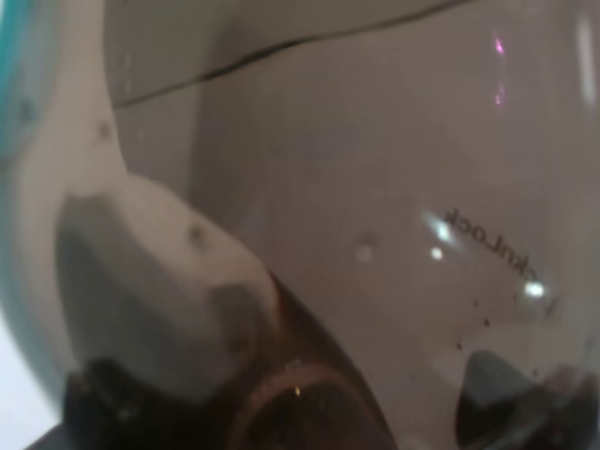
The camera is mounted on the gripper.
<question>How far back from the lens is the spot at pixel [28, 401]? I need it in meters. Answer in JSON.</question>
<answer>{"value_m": 0.215}</answer>
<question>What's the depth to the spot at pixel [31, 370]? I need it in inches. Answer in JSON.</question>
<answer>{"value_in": 8.6}</answer>
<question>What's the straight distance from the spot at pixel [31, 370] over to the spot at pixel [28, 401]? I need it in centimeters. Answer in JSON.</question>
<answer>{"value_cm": 1.1}</answer>
